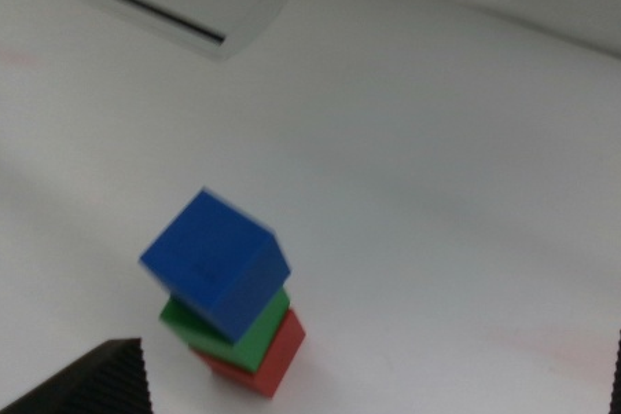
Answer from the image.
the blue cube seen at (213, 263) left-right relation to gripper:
left
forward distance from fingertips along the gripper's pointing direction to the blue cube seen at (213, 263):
17.5 cm
